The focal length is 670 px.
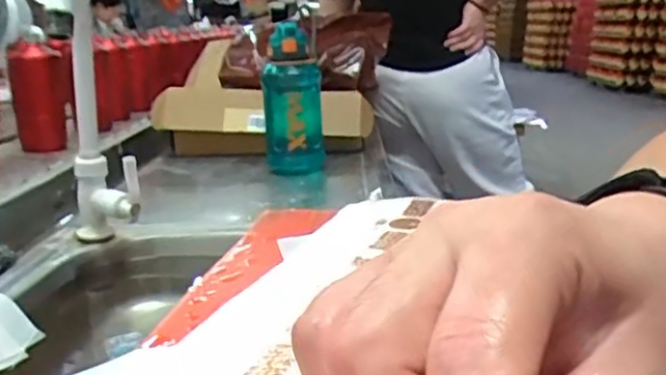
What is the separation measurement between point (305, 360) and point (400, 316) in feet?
0.088

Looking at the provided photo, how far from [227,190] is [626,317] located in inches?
34.71

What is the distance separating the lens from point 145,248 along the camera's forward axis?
78.3 cm

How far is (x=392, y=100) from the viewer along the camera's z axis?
160.8 cm

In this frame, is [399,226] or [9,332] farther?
[399,226]

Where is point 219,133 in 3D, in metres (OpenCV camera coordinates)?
(-0.207, -0.098, 1.226)

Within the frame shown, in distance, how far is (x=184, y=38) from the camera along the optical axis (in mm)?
2138

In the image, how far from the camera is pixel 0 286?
61.9 centimetres

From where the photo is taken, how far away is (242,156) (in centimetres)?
123.5

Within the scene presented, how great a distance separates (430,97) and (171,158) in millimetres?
709

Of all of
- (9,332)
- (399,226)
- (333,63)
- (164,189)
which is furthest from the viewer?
(333,63)

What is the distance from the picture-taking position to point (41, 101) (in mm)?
1214

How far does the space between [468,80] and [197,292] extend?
120.1 cm

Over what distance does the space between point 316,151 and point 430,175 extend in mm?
674

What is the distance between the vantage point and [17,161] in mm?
1115

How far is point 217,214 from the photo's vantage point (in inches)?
34.94

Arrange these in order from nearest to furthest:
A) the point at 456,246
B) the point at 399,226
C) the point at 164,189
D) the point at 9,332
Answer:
1. the point at 456,246
2. the point at 9,332
3. the point at 399,226
4. the point at 164,189

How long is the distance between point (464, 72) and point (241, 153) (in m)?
0.657

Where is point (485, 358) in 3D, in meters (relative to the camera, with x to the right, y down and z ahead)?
(0.028, 0.032, 0.125)

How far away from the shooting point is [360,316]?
14.8cm

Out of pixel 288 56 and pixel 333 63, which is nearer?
pixel 288 56

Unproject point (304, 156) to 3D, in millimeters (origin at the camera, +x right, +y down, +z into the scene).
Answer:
(-46, -50, 1076)
